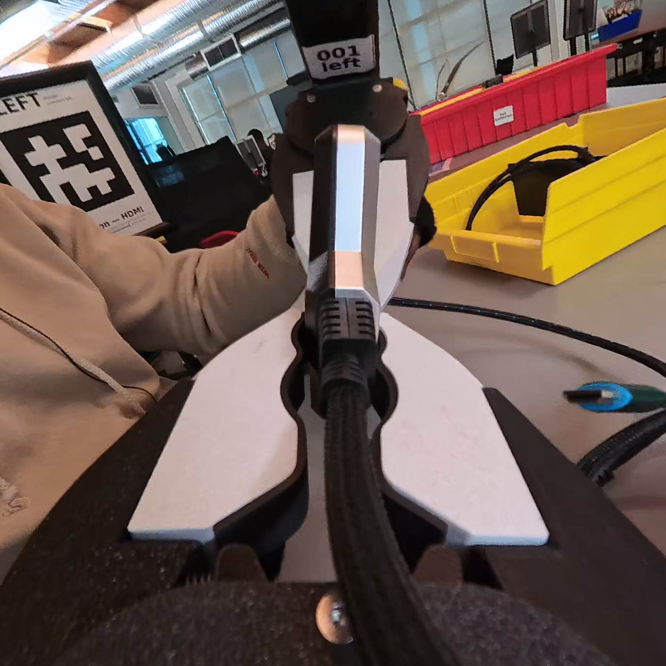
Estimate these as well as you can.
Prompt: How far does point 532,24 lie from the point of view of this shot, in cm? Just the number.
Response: 299

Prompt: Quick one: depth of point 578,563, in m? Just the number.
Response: 0.06

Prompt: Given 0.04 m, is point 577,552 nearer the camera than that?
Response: No

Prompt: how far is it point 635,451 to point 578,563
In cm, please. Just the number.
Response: 18

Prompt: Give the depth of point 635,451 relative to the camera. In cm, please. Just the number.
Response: 19

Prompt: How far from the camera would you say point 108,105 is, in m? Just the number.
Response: 0.74

